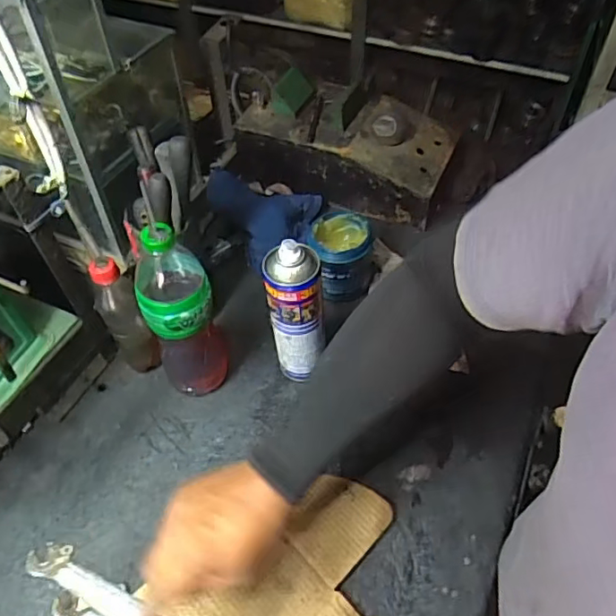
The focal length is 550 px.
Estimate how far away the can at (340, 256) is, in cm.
80.8
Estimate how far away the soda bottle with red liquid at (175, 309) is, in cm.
63.8
